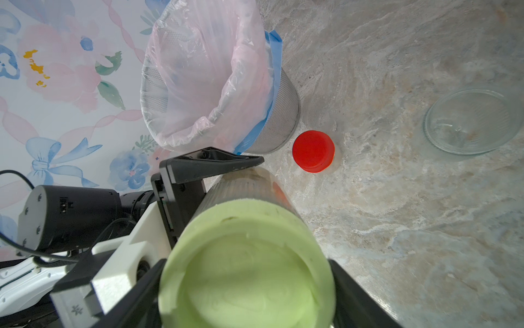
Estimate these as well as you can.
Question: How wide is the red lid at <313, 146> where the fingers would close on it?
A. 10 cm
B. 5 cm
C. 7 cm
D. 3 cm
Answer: C. 7 cm

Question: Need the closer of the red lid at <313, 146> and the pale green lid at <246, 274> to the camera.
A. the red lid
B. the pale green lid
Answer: B. the pale green lid

